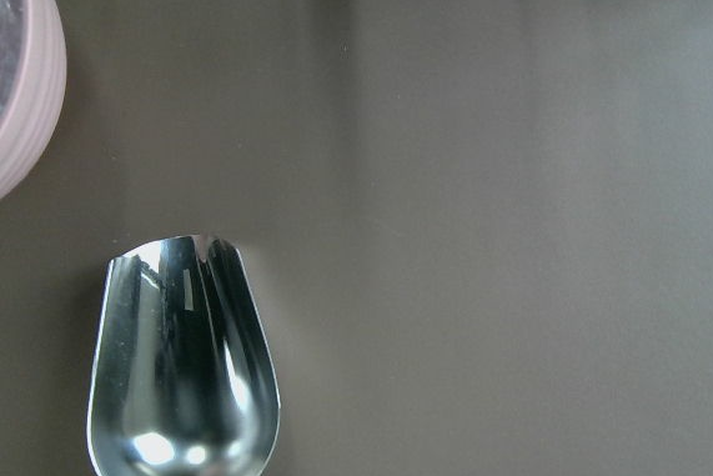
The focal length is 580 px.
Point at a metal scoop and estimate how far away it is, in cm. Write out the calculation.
Location: (180, 379)
Opposite edges: (90, 397), (279, 415)
Apparent span = sqrt((279 - 90)^2 + (415 - 397)^2) = 190 px
Actual span: about 9.6 cm
Distance = focal length * actual span / apparent span = 580 * 9.6 / 190 = 29.3 cm
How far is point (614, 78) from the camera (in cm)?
34.1
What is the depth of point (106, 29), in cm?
32.6
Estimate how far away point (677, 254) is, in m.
0.344
